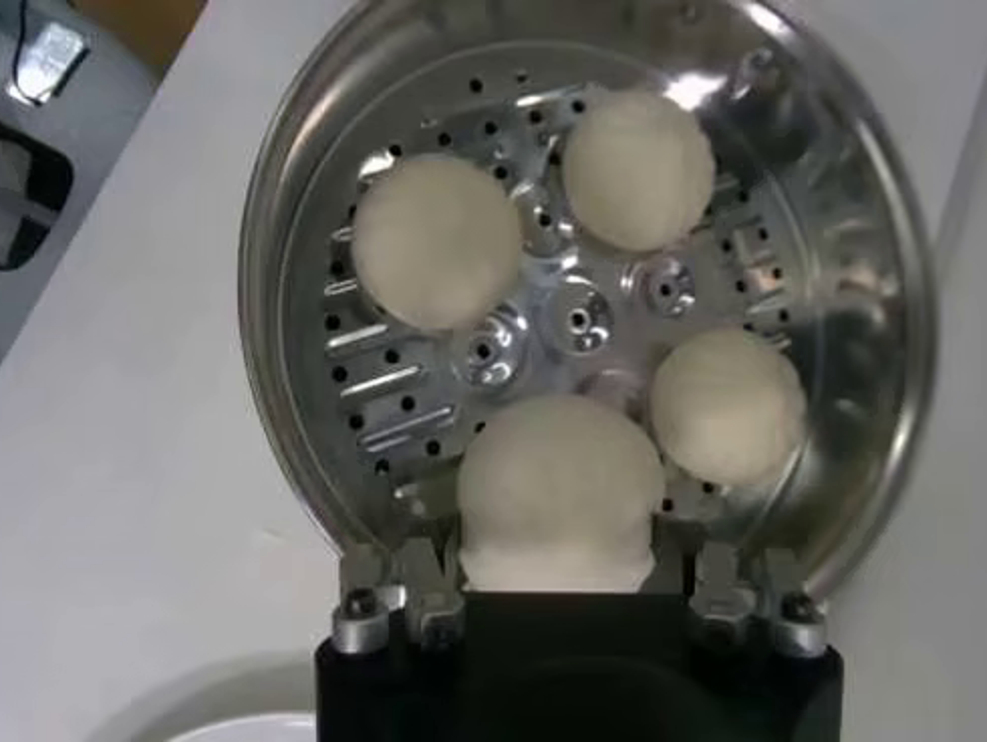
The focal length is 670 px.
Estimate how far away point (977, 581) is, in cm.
53.6
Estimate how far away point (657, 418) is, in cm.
32.7
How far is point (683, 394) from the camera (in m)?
0.31
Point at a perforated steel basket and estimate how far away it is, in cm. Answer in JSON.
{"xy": [470, 77], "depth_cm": 32.5}
